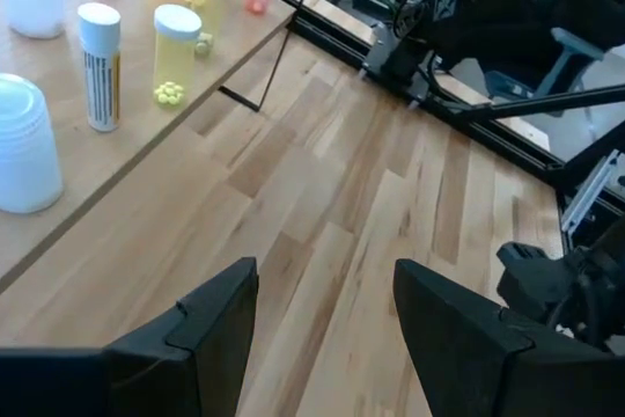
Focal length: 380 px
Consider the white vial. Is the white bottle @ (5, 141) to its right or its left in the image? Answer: left
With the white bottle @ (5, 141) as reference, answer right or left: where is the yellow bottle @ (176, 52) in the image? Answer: right
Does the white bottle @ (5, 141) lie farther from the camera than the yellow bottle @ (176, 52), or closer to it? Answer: closer
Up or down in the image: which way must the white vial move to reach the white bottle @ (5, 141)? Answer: down
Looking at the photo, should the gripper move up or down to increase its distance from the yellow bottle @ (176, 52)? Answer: down
